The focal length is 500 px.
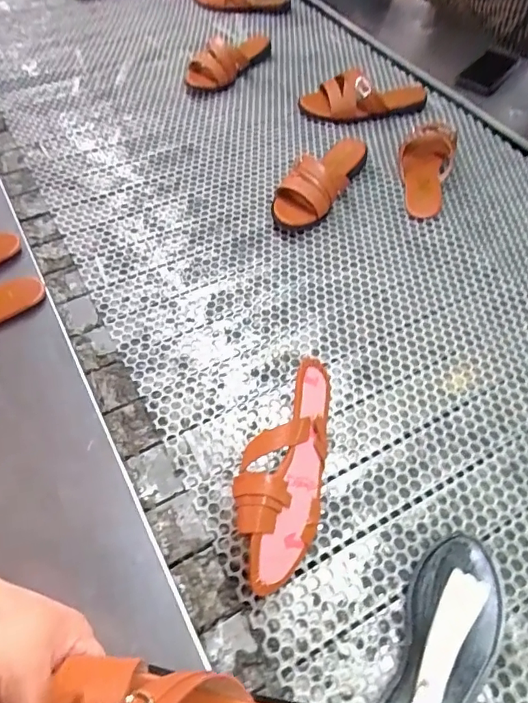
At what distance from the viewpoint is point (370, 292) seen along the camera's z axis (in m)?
0.71

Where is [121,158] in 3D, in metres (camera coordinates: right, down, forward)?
(-0.254, -0.346, 0.886)

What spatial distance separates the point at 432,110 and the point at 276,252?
0.47 metres

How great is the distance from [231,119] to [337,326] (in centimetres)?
52.7

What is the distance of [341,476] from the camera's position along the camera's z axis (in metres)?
0.56

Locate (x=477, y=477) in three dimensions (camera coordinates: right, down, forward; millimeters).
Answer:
(241, 143, 559)

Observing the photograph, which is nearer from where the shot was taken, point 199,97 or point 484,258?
point 484,258

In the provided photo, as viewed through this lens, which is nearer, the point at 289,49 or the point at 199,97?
the point at 199,97

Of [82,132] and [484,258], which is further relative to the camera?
[82,132]

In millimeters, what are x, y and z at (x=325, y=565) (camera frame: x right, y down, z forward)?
(62, 217, 502)

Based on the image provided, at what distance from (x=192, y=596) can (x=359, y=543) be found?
0.18 meters

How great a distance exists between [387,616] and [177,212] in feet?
2.11

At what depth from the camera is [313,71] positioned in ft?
3.52

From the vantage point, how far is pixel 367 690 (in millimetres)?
447

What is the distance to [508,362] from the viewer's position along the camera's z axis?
64.5 centimetres

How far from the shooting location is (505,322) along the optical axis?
2.246 feet

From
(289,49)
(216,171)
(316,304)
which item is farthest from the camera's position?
(289,49)

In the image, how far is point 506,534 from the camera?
52.4 cm

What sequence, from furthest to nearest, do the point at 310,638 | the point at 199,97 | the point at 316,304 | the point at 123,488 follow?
the point at 199,97 > the point at 316,304 > the point at 123,488 > the point at 310,638

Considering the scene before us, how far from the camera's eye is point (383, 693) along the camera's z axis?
43.7 centimetres

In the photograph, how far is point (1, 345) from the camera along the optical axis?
0.62m

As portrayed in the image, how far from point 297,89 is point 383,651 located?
99.1 centimetres

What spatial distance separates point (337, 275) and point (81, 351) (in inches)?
14.69
